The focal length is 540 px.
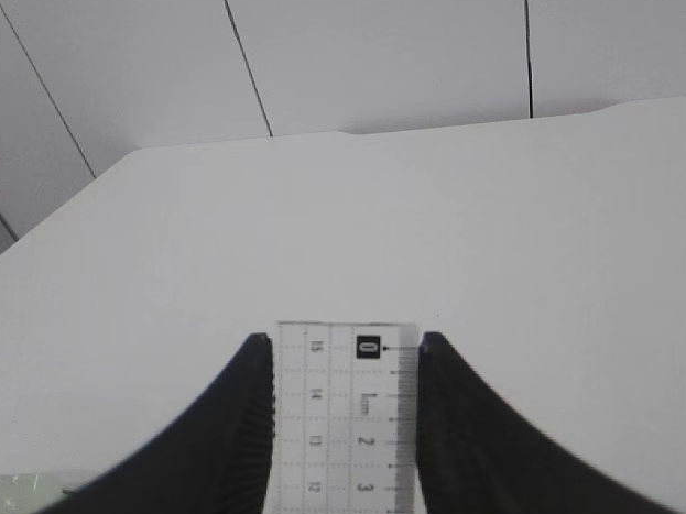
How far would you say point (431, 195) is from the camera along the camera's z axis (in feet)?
2.039

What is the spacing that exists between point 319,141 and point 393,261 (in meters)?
0.355

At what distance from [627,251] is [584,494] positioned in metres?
0.460

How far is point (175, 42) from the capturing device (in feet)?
2.701

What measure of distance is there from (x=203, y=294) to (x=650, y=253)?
1.392 ft

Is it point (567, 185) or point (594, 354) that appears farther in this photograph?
point (567, 185)

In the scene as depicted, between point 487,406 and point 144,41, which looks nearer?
point 487,406

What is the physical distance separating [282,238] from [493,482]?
22.35 inches

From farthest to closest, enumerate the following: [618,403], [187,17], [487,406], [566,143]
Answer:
[187,17], [566,143], [618,403], [487,406]

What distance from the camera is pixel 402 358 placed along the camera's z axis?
0.397 ft

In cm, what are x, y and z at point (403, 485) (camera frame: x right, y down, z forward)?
(1.3, 5.0, 12.2)

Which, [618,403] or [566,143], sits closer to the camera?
[618,403]

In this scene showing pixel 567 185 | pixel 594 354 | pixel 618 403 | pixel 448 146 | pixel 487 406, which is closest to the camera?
pixel 487 406

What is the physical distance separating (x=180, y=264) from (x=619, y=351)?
0.461 meters

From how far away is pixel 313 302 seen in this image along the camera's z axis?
51.7 centimetres

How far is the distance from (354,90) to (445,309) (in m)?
0.445

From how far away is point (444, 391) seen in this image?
0.092 metres

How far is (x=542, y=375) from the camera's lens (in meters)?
0.387

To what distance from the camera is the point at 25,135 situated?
105.0 centimetres

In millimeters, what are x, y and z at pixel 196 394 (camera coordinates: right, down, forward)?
(-122, 114, 457)

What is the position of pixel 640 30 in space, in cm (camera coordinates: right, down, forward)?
(35.5, -27.1, 63.7)

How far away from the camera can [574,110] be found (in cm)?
71.9

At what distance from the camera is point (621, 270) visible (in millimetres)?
452
